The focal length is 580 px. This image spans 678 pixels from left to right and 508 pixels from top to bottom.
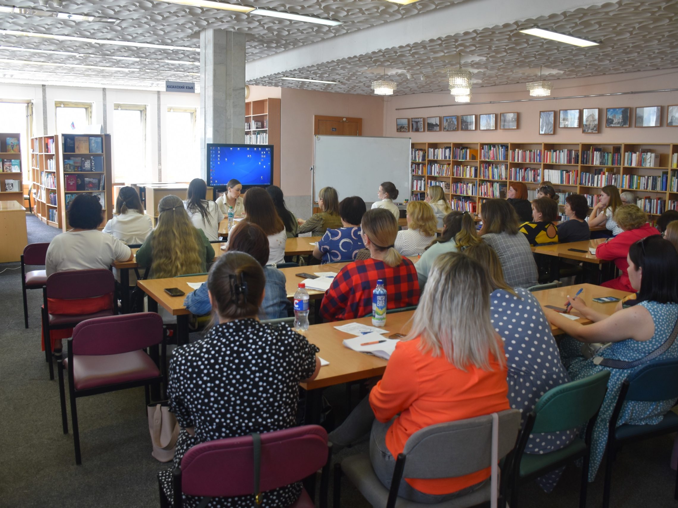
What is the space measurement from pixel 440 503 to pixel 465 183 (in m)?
10.4

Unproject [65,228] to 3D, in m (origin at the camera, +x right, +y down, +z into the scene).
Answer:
(-5.21, -0.49, 11.09)

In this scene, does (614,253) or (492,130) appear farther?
(492,130)

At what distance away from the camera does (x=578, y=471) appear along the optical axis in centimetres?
291

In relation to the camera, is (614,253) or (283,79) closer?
(614,253)

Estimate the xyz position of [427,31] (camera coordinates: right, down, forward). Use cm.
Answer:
(102, -259, 670)

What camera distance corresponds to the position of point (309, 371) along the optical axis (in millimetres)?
1913

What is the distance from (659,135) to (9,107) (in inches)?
586

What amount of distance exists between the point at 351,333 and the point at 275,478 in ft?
3.89

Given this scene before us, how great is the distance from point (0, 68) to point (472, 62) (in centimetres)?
1003

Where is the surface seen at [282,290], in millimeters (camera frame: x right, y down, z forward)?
(-316, 209, 3271)

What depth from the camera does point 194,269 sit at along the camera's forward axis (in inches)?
162

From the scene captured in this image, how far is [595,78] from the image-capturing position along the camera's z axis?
9.27m

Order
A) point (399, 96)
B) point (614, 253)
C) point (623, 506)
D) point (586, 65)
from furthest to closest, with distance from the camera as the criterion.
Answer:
point (399, 96) → point (586, 65) → point (614, 253) → point (623, 506)

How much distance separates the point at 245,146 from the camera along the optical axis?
7.75 m

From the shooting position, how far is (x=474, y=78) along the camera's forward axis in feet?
33.0

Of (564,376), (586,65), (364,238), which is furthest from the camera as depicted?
(586,65)

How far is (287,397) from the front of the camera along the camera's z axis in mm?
1814

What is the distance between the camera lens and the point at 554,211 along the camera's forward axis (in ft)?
19.7

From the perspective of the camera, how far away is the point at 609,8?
17.2 ft

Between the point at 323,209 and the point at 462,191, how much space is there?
20.4 feet

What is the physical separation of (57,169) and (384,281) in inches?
385

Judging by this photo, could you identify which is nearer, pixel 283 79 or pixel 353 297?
pixel 353 297
